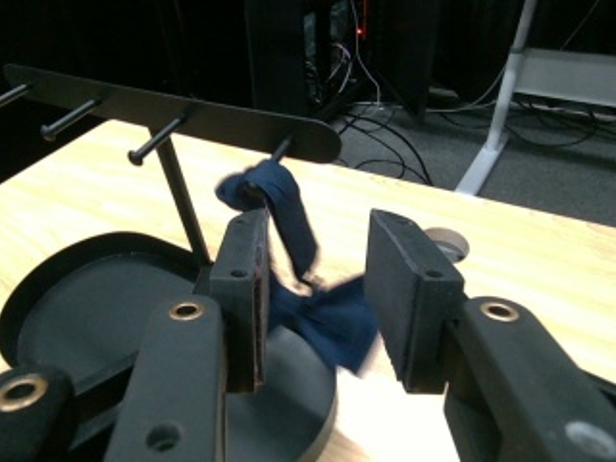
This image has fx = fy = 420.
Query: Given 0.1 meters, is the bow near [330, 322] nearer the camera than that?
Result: No
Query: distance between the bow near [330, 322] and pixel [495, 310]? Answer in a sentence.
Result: My estimate is 0.161 meters.
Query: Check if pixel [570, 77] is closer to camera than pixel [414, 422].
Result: No
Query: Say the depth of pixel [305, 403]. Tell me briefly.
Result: 0.286 meters from the camera.
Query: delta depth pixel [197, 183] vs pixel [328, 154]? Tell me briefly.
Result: 0.298 meters farther.
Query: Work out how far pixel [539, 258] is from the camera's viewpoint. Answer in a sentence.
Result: It's roughly 0.375 meters from the lens.
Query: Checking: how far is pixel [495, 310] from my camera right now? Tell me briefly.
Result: 0.071 meters or so.
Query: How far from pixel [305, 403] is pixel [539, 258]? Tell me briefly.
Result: Estimated: 0.241 meters.
